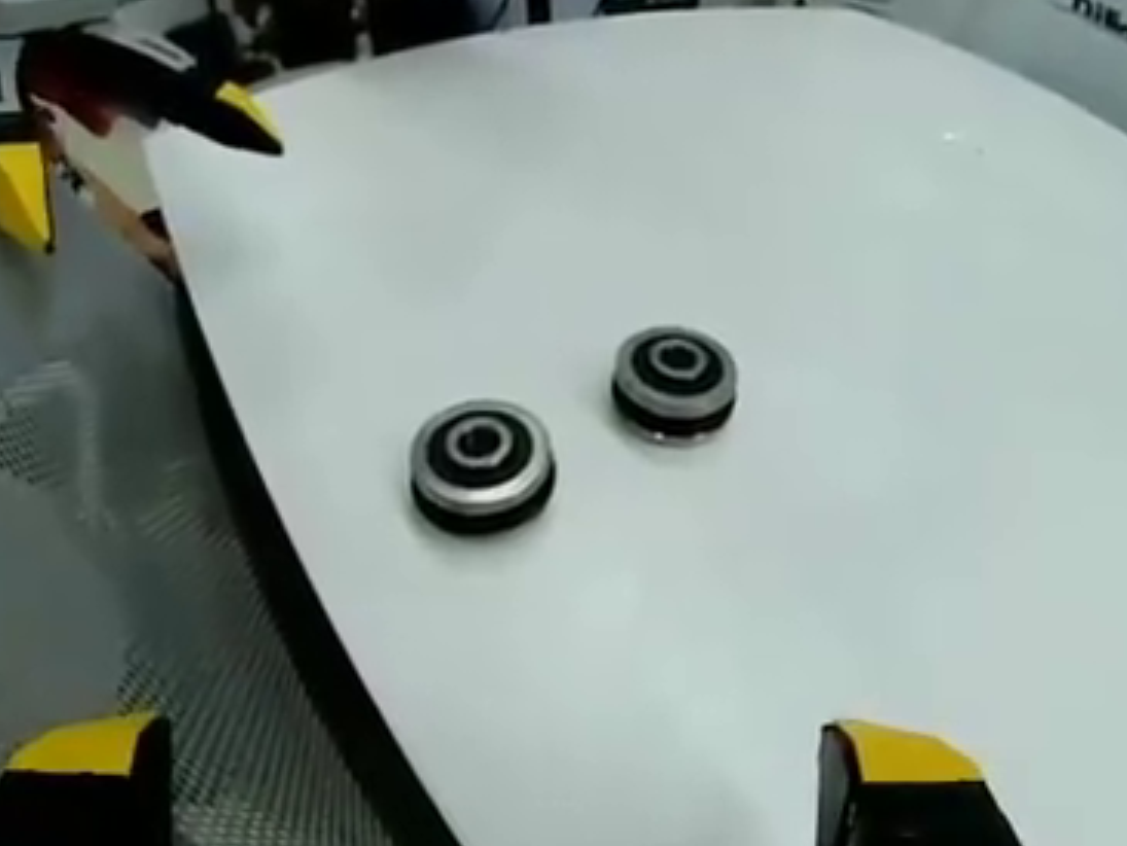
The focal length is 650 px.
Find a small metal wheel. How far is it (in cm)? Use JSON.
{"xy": [483, 470], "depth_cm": 18.6}
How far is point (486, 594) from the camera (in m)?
0.178
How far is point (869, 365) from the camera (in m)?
0.234
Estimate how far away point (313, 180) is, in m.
0.378
